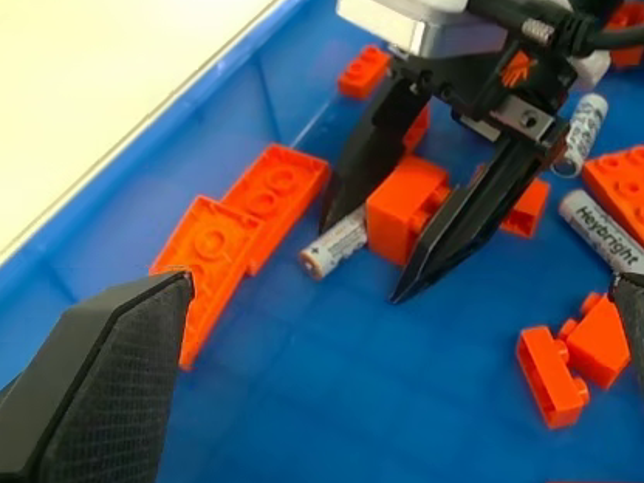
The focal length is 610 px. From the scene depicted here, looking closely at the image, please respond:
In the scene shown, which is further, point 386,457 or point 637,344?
point 386,457

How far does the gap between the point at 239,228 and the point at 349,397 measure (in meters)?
0.08

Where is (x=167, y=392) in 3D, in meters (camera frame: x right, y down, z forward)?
(-0.022, 0.022, 0.088)

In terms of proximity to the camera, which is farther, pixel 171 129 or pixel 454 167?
pixel 454 167

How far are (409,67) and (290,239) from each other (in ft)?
0.28

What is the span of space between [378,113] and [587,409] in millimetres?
133

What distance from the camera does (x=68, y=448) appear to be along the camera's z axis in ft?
0.20

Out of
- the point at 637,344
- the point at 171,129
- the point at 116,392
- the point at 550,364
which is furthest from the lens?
the point at 171,129

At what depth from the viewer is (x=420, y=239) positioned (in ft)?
0.72

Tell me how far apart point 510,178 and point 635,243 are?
5.9 centimetres

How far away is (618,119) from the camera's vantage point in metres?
0.28

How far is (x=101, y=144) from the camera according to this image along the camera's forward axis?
309mm

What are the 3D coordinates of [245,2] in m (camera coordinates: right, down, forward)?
(-0.049, -0.152, 0.390)

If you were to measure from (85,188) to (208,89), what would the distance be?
6.0cm

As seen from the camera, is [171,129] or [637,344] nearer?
[637,344]

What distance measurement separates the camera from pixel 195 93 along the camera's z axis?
8.96 inches

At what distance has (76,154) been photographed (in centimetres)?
30.7

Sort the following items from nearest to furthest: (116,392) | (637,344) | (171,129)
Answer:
1. (116,392)
2. (637,344)
3. (171,129)

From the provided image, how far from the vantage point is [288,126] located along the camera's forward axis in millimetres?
282

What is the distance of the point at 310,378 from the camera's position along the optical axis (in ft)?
0.71

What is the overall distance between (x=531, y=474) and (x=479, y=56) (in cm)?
13.5

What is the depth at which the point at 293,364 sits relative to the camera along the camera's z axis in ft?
0.72

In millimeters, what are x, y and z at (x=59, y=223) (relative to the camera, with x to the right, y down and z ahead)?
(-81, -5, 191)
